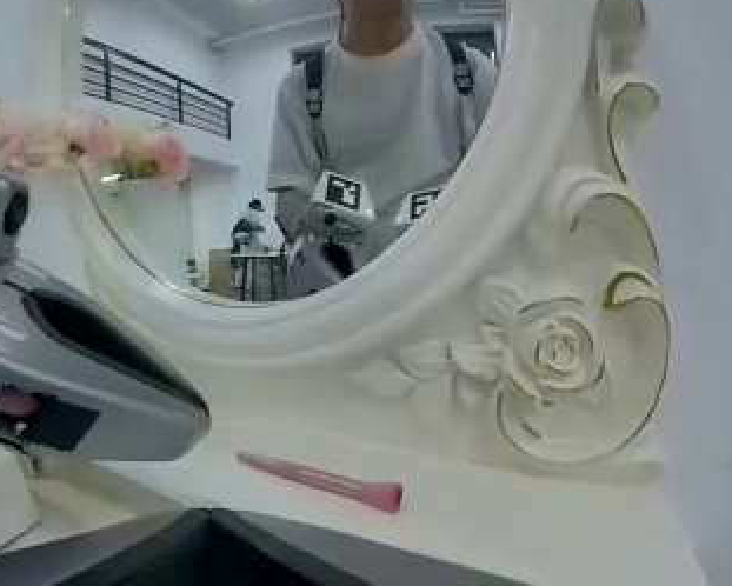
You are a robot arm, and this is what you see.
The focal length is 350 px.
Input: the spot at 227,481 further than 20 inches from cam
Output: no
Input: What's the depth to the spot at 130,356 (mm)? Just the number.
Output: 124
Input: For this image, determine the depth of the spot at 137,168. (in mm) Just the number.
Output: 356
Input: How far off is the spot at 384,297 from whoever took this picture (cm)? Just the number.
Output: 25.1
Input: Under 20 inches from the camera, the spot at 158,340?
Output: yes
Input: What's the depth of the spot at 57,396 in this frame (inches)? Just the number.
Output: 2.8
